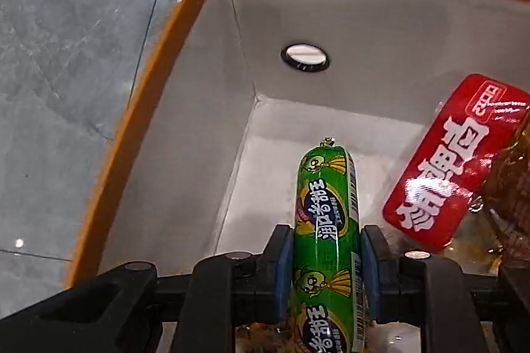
**Question:** Not the length, the width: how wide is the red packet located at (485, 112)? I need it in cm.
**Answer:** 2.7 centimetres.

**Question:** From this vantage point, how far off is the red packet located at (485, 112)? I need it in cm.
**Answer:** 15.5 centimetres.

